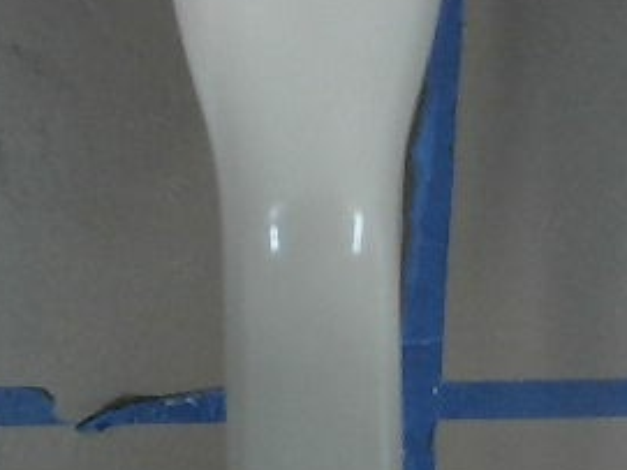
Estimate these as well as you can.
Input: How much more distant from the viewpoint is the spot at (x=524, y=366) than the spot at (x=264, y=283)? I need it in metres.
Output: Roughly 0.125 meters farther from the camera.
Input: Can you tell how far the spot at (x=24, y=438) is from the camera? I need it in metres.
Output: The depth is 0.246 meters.
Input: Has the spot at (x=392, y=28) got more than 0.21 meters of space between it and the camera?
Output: No.
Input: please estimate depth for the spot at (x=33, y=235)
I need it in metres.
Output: Depth: 0.229 meters.
